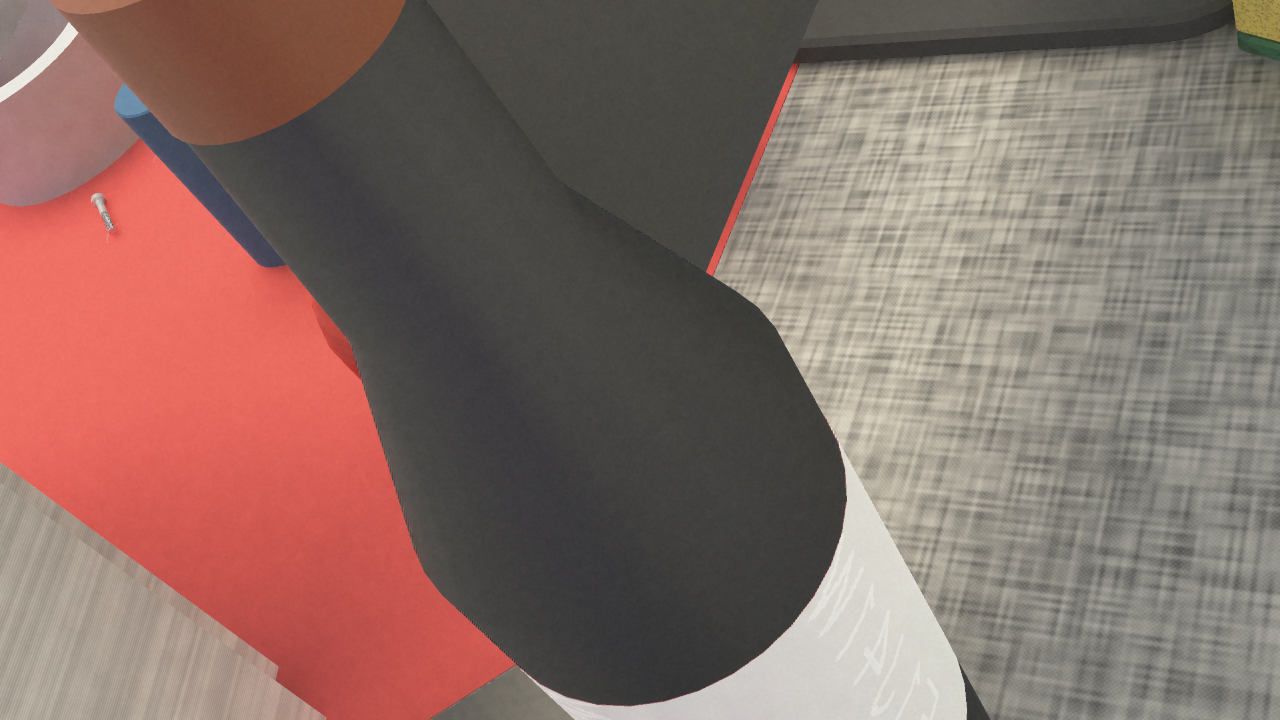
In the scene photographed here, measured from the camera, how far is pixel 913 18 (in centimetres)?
42.1

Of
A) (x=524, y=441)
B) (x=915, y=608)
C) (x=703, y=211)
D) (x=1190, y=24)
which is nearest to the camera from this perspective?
(x=524, y=441)

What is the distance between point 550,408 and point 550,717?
0.183m

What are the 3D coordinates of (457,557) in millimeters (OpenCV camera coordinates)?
(-23, 25, 181)

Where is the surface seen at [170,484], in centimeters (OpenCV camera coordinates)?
(-15.0, 4.0, 44.8)

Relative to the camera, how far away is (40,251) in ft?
1.863

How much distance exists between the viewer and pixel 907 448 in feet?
1.127

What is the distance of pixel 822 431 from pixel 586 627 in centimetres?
4.5

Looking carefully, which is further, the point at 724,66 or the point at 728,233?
the point at 728,233

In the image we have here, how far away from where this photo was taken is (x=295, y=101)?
133 mm

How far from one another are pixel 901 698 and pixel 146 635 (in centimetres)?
17.4

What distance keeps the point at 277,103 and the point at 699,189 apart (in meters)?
0.158

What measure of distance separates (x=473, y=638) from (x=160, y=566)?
0.122 m

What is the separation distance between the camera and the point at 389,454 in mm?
180

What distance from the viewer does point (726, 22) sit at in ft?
0.948

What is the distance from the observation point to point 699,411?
173mm

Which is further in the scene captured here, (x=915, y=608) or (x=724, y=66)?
(x=724, y=66)

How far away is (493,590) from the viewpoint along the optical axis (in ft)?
0.593

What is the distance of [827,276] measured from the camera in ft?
1.272

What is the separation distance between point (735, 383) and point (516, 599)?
0.129 ft

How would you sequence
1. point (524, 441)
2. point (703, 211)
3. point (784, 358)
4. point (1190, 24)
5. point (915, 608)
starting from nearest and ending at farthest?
point (524, 441), point (784, 358), point (915, 608), point (703, 211), point (1190, 24)

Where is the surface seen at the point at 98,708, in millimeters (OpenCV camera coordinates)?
(-113, 73, 294)
